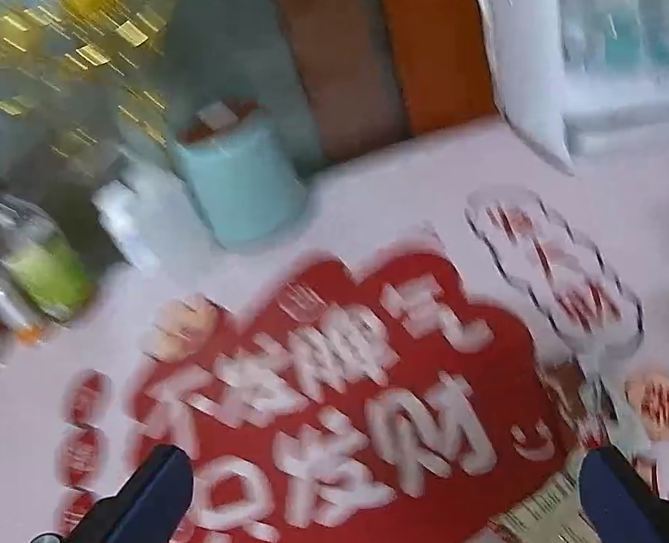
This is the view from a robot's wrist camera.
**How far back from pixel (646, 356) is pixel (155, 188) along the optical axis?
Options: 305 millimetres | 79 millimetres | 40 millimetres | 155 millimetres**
155 millimetres

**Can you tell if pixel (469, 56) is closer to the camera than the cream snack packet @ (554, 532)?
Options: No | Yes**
No

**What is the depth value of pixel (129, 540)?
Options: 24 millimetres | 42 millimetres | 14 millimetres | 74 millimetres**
74 millimetres

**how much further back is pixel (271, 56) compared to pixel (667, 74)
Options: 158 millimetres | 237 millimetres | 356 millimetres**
158 millimetres

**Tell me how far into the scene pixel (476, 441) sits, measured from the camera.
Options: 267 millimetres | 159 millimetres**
267 millimetres

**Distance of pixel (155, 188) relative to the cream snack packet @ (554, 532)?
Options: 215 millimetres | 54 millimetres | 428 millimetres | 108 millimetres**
428 millimetres

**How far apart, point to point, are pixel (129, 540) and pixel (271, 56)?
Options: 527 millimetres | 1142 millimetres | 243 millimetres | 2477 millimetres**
527 millimetres

